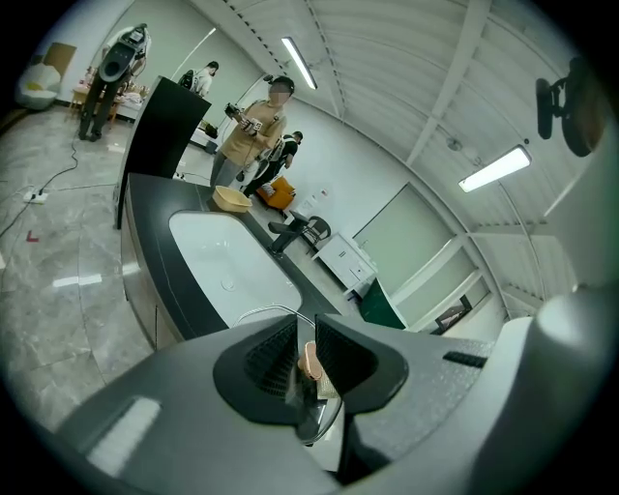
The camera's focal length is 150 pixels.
By my estimate, the wooden knob seen at (309, 361) is 0.23 m from the camera.
The distance from the camera to point (320, 171) is 3.29 m.
The distance between the lens and point (410, 245) is 2.85 m.
Taking depth into account, point (320, 171) and the wooden knob seen at (309, 361) are 3.64 m apart.
Looking through the camera, point (377, 305) is about 2.47 m away.
Point (199, 328) lies at roughly 0.20 m from the camera.
Looking through the camera, point (374, 263) is about 3.11 m away.
In this image, the depth of point (414, 310) is roughly 2.84 m.
